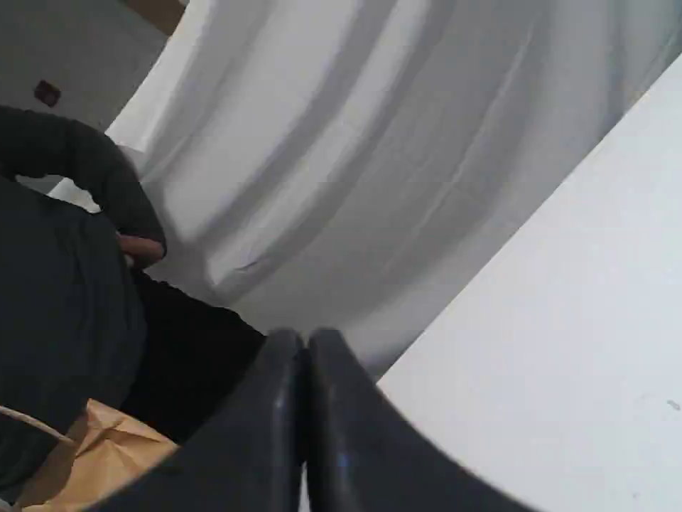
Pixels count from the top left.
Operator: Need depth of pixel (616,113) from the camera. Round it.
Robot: approximately 1.2 meters
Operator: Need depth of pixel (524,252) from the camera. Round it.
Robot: approximately 0.7 meters
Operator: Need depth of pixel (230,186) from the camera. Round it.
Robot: approximately 1.1 meters
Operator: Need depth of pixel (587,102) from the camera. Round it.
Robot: approximately 1.2 meters
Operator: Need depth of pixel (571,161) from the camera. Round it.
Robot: approximately 1.3 meters
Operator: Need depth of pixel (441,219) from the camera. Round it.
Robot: approximately 1.3 meters
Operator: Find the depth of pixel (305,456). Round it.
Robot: approximately 0.1 meters
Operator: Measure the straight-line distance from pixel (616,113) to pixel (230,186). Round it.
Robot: approximately 0.7 meters
